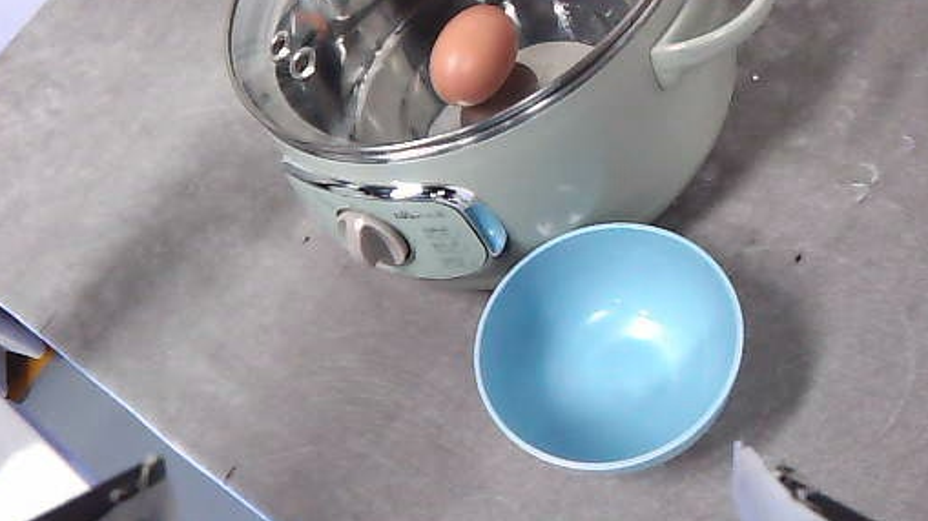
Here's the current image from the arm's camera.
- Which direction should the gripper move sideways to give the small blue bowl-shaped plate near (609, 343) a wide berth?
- Left
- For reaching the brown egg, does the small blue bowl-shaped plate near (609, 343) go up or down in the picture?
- Up
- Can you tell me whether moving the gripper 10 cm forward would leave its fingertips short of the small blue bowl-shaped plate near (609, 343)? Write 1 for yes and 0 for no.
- 1
